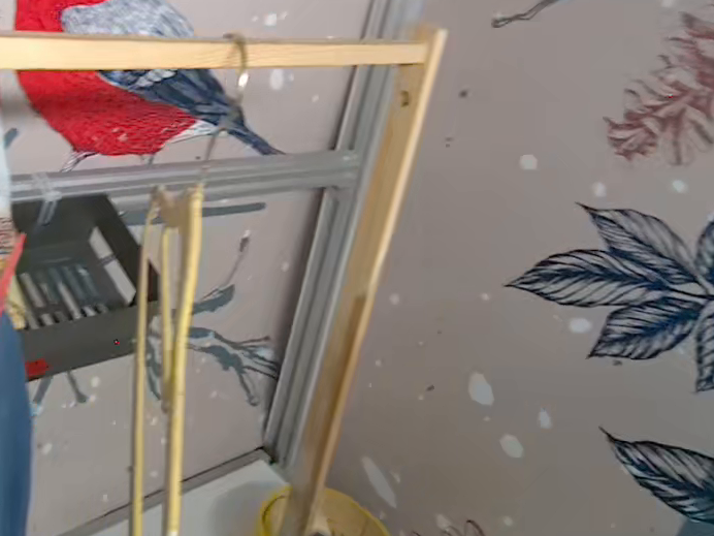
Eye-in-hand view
What depth would a depth sensor at the camera report for pixel (640, 48) in meters? Just the number.
0.748
Relative to the camera, is pixel (38, 27) nearer than pixel (118, 365)? True or false?
True.
Estimate the camera's range to pixel (69, 336). Report lengths in meters. Just the number.
0.486
Tell me the distance between the camera and pixel (538, 242). Report lengths in meters. Just the number.
0.833
What distance separates pixel (565, 518) from the camera in meters? Just the number.
0.874
